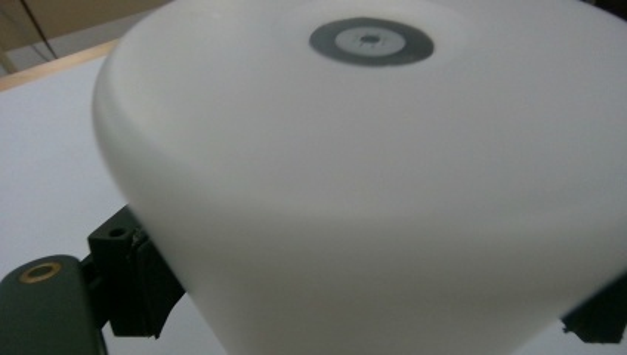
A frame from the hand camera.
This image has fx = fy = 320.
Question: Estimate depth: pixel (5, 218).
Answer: 18 cm

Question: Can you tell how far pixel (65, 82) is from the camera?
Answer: 29 cm

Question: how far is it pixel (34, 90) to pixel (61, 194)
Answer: 15 cm

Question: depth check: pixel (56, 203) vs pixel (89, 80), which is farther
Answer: pixel (89, 80)

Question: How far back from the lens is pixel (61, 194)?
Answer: 19 cm

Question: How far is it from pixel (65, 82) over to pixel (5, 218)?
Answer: 16 cm

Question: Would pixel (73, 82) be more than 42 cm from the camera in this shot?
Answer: no

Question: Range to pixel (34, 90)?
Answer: 28 cm

